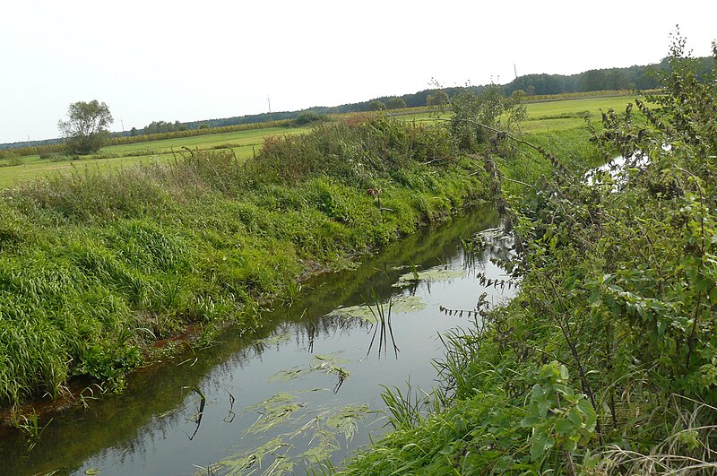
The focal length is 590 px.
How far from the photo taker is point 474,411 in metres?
4.02

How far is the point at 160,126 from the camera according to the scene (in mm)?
57812

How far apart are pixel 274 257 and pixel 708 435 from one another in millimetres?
9038

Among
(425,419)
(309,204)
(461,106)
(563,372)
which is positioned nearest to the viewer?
(563,372)

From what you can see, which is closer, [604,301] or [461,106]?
[604,301]

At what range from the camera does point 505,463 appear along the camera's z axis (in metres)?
3.05

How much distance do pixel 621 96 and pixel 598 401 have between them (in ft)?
192

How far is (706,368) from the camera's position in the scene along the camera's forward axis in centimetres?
246

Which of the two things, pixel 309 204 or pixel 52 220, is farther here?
pixel 309 204

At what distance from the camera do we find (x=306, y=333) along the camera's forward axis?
8453 mm

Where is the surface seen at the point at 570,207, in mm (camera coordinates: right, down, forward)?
(1313, -189, 3662)

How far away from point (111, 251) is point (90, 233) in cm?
72

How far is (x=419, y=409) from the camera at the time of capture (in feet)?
18.6

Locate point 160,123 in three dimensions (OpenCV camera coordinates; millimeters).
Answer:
(-19652, -11408, 58781)

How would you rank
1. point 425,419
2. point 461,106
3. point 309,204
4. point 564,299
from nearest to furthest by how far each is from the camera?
point 564,299 < point 425,419 < point 309,204 < point 461,106

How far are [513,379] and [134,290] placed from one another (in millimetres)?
6558

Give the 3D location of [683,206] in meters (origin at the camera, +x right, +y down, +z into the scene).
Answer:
(1.47, -0.14, 2.67)

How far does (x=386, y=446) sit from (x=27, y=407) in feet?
14.6

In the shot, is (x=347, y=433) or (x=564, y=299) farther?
(x=347, y=433)

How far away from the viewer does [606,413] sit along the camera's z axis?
2.94 meters

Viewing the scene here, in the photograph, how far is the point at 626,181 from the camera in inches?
161

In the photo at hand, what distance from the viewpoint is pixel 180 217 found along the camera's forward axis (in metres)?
11.3

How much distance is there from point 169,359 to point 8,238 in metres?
3.16
